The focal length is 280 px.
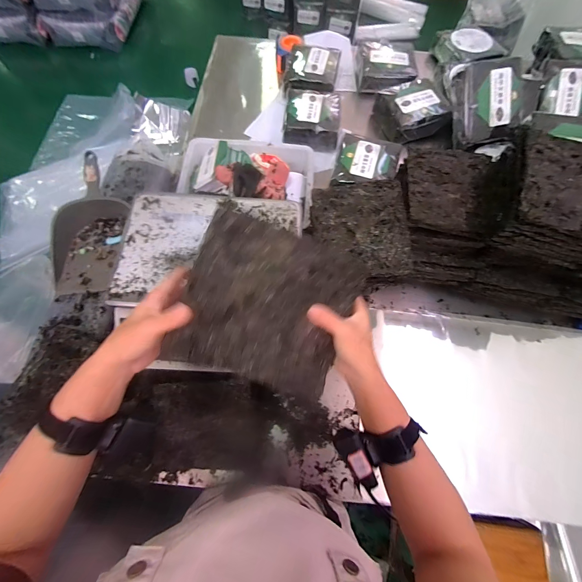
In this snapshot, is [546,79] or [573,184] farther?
[546,79]

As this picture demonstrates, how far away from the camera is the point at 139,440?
24.11 inches

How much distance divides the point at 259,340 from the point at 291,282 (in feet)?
0.255

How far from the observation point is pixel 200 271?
307 mm

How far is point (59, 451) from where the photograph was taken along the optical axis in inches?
11.21

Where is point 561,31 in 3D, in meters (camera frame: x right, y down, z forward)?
(0.876, -0.838, 0.912)

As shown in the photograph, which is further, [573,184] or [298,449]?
[298,449]

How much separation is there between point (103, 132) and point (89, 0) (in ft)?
3.039

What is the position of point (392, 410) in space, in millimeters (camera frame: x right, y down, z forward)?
(122, 145, 341)

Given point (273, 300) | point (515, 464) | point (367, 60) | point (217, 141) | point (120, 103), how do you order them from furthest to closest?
point (120, 103)
point (367, 60)
point (217, 141)
point (515, 464)
point (273, 300)

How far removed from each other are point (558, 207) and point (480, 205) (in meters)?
0.126

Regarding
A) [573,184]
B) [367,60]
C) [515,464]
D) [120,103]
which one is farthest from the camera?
[120,103]

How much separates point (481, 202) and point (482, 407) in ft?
1.618

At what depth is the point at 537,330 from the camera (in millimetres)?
745

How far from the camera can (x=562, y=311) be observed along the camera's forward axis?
67.9cm

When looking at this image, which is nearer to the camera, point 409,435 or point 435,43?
point 409,435

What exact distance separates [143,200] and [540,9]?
2025 mm

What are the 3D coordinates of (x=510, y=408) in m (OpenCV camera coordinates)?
(0.543, 0.289, 0.697)

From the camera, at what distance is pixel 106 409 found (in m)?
0.313

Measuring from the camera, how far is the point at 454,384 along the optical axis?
29.29 inches

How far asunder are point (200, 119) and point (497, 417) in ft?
4.448

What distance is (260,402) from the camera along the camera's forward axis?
0.632m

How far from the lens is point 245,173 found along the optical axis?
670 millimetres
